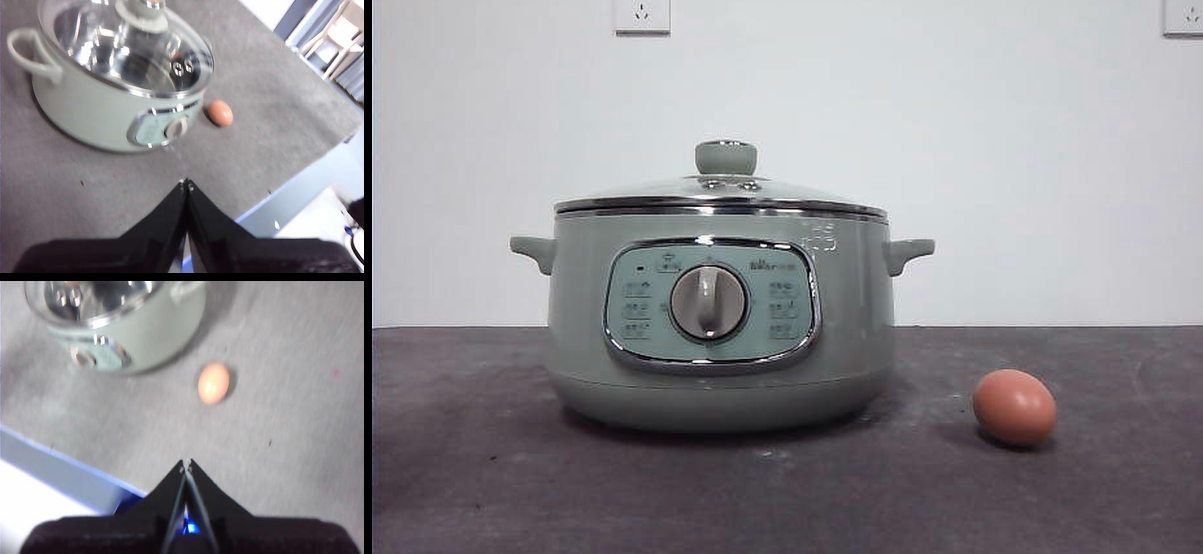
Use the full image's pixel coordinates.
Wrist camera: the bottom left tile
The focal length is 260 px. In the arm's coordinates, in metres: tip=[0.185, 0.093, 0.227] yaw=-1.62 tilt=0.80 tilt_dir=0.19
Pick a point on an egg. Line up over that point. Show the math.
Egg: at (213, 383)
Going straight down, the gripper lands at: (223, 501)
Gap right in the image ~ -0.003 m
Gap up in the image ~ 0.150 m
Image right, in the arm's axes = (cos(yaw), sin(yaw)) = (cos(-1.62), sin(-1.62)) = (-0.049, -0.999)
Image up, in the arm's axes = (-sin(yaw), cos(yaw)) = (0.999, -0.049)
Move = gap right * image right + gap up * image up = -0.003 * (-0.049, -0.999) + 0.150 * (0.999, -0.049) = (0.150, -0.004) m
Goal = tip + move = (0.185, 0.093) + (0.150, -0.004) = (0.335, 0.089) m
Distance to move = sqrt(0.150**2 + (-0.004)**2) = 0.150 m
Lined up before the move (within 0.02 m)? 0.150 >= 0.02, so no
